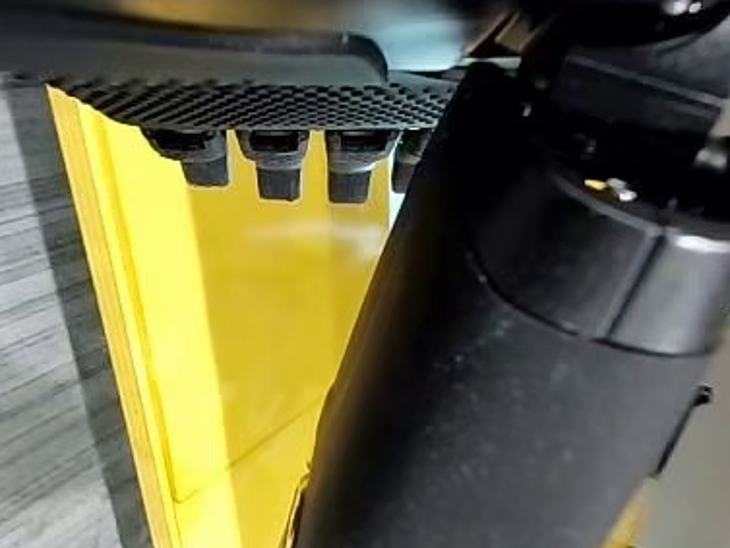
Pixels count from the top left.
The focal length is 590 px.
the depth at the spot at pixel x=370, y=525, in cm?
7.8
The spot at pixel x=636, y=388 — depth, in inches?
2.5
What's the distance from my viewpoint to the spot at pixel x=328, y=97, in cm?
8.9
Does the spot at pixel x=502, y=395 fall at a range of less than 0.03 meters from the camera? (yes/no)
no
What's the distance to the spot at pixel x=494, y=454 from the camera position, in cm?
6.9
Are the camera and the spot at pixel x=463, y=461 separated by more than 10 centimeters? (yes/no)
no
